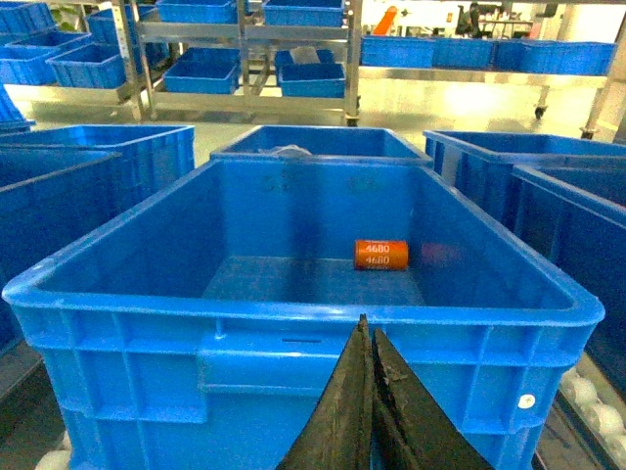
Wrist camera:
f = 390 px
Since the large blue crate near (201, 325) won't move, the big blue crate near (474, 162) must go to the left in the image to meet it.
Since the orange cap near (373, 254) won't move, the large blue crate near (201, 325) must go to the right in the image to meet it.
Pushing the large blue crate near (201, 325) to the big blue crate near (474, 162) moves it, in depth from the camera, farther
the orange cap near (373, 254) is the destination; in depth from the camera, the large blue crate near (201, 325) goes farther
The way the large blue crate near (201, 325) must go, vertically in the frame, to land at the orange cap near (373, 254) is up.
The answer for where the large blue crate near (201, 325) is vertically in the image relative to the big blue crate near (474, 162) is down.
